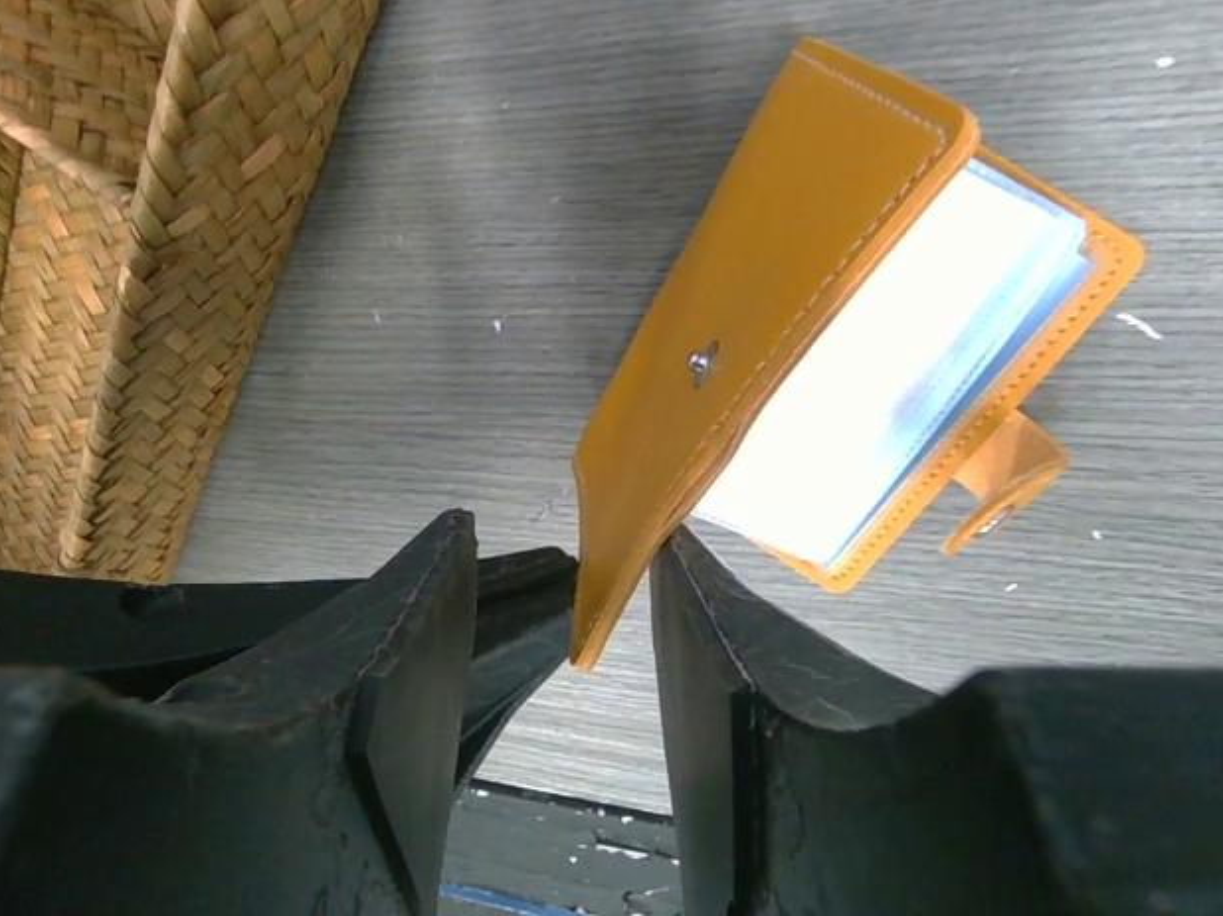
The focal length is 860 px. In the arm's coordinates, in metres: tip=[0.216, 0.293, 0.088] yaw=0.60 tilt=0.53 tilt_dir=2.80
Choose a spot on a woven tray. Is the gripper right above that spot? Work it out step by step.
Woven tray: at (46, 133)
Spot straight below the gripper: (592, 494)
Gap right in the image ≈ -0.108 m
Gap up in the image ≈ 0.063 m
Image right, in the arm's axes = (cos(yaw), sin(yaw)) = (cos(0.60), sin(0.60)) = (0.825, 0.565)
Image up, in the arm's axes = (-sin(yaw), cos(yaw)) = (-0.565, 0.825)
Move = gap right × image right + gap up × image up = -0.108 × (0.825, 0.565) + 0.063 × (-0.565, 0.825) = (-0.125, -0.009) m
Goal = tip + move = (0.216, 0.293) + (-0.125, -0.009) = (0.091, 0.284) m
Length of the move = √((-0.125)² + (-0.009)²) = 0.125 m
Lined up (within 0.02 m)? 0.125 ≥ 0.02, so no
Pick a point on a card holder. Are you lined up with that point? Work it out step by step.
Card holder: at (855, 145)
Spot straight below the gripper: (592, 494)
Gap right in the image ≈ 0.039 m
Gap up in the image ≈ 0.066 m
Image right, in the arm's axes = (cos(yaw), sin(yaw)) = (cos(0.60), sin(0.60)) = (0.825, 0.565)
Image up, in the arm's axes = (-sin(yaw), cos(yaw)) = (-0.565, 0.825)
Move = gap right × image right + gap up × image up = 0.039 × (0.825, 0.565) + 0.066 × (-0.565, 0.825) = (-0.005, 0.076) m
Goal = tip + move = (0.216, 0.293) + (-0.005, 0.076) = (0.211, 0.369) m
Length of the move = √((-0.005)² + 0.076²) = 0.076 m
Lined up (within 0.02 m)? 0.076 ≥ 0.02, so no
